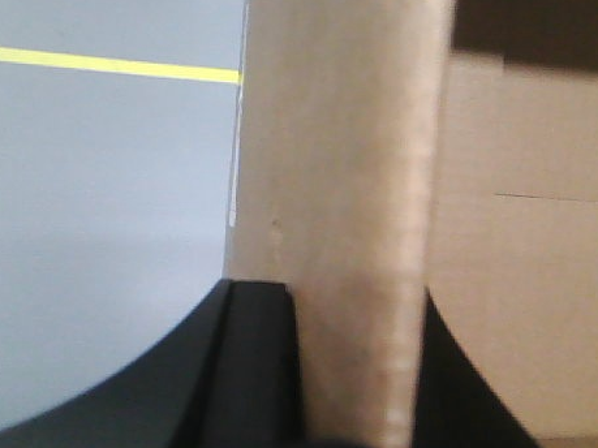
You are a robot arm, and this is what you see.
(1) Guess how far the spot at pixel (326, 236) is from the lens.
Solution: 4 in
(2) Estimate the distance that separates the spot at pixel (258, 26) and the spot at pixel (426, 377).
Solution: 5 in
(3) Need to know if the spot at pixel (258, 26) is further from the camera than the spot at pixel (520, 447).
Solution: Yes
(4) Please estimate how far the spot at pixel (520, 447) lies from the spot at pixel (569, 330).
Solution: 12 in
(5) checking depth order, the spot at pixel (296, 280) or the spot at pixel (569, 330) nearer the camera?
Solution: The spot at pixel (296, 280)
